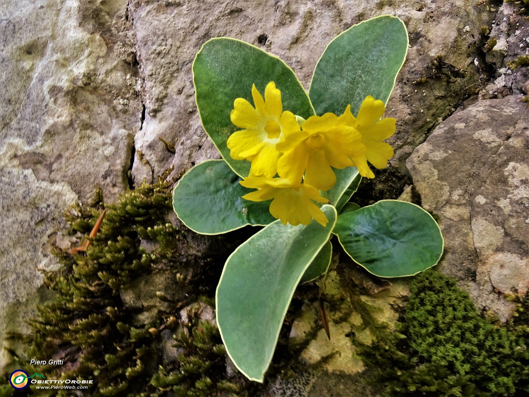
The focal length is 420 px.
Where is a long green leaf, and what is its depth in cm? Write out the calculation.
Location: (358, 71)
Edge pixels: (328, 196), (385, 15)
Size in the image = √((385 - 328)² + (196 - 15)²) = 190 px
Physical size ≈ 6.0 cm
Distance from the camera = focal length × physical size / size in the image = 420 × 6.0 / 190 = 13.3 cm
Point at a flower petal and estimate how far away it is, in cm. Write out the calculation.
Location: (319, 171)
Edge pixels: (313, 151), (325, 189)
Size in the image = √((325 - 313)² + (189 - 151)²) = 40 px
Physical size ≈ 1.0 cm
Distance from the camera = focal length × physical size / size in the image = 420 × 1.0 / 40 = 10.5 cm
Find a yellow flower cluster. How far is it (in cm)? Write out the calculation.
Location: (305, 151)
Edge pixels: (233, 157), (387, 143)
Size in the image = √((387 - 233)² + (157 - 143)²) = 155 px
Physical size ≈ 4.0 cm
Distance from the camera = focal length × physical size / size in the image = 420 × 4.0 / 155 = 10.8 cm
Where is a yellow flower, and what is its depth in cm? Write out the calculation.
Location: (260, 130)
Edge pixels: (253, 174), (270, 81)
Size in the image = √((270 - 253)² + (174 - 81)²) = 95 px
Physical size ≈ 2.5 cm
Distance from the camera = focal length × physical size / size in the image = 420 × 2.5 / 95 = 11.1 cm
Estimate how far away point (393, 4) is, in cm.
18.1
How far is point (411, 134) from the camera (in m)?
0.159
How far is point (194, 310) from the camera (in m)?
0.149
